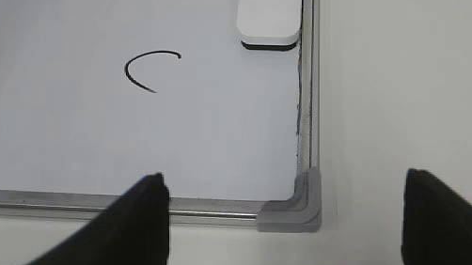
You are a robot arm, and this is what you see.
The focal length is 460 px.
Q: Compute the distance along the gripper's forward axis from the finger tips to the white eraser.
A. 10.5 cm
B. 5.8 cm
C. 19.0 cm
D. 34.6 cm
A: D
Q: Is the pointing axis of your fingers within 2 cm of the white eraser?
A. No
B. Yes
A: A
